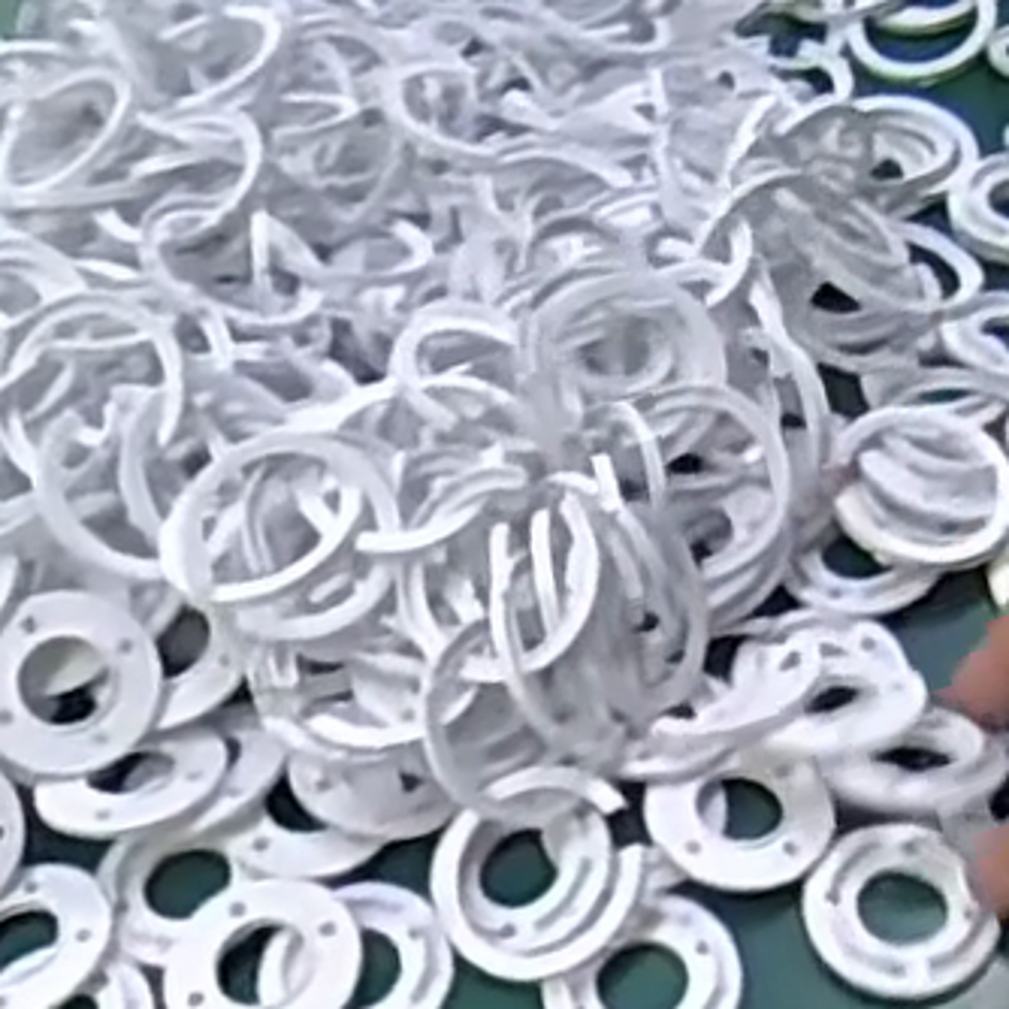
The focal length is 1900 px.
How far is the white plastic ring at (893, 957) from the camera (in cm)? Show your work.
Endpoints: (802, 920), (997, 920)
Actual size ≈ 4.5 cm
Apparent size = 997 - 802 = 195 px
Depth = focal length * actual size / apparent size = 1900 * 4.5 / 195 = 43.8 cm
